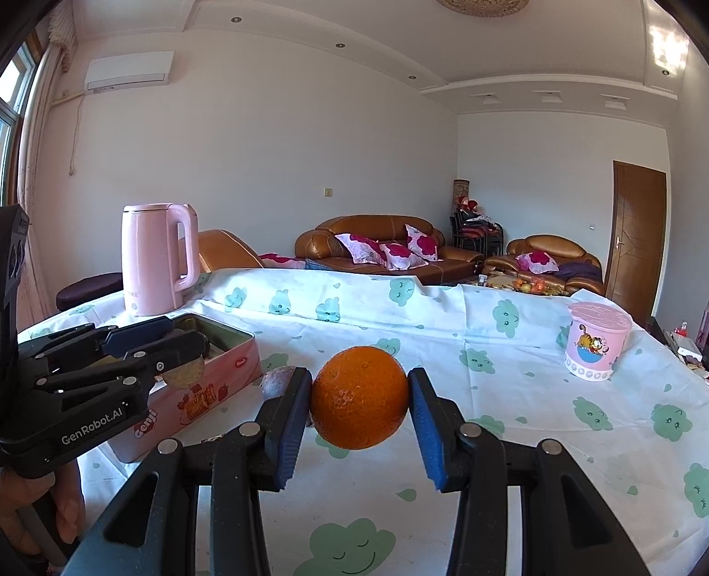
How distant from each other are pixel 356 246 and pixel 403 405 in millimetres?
2385

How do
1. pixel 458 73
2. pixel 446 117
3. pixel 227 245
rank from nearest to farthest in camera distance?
1. pixel 227 245
2. pixel 458 73
3. pixel 446 117

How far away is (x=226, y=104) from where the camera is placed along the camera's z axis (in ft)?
6.363

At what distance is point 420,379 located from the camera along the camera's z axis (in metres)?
0.104

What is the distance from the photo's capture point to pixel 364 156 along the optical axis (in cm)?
302.9

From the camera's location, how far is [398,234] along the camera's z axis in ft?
10.330

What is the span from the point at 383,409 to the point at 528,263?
11.138 feet

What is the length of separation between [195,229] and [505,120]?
15.493ft

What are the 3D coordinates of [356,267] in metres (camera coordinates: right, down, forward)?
(0.014, -0.158, 2.180)

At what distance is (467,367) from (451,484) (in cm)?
29.1

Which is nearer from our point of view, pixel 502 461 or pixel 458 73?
pixel 502 461

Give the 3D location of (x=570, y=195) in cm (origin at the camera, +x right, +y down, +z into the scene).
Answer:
(298.0, -133.7, 293.4)

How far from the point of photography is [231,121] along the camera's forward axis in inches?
79.44

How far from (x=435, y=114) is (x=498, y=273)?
2682mm

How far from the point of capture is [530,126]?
3.149m

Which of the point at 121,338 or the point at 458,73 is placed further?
the point at 458,73

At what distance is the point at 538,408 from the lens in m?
0.233

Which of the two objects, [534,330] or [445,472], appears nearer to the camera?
[445,472]

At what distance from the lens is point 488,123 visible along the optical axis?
3644 millimetres

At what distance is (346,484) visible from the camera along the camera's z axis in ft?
0.549

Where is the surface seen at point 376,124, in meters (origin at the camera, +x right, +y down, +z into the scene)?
(0.257, -1.997, 3.037)

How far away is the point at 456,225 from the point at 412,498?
4.124 meters

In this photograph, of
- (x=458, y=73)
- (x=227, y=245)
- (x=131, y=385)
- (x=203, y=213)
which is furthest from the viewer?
(x=458, y=73)
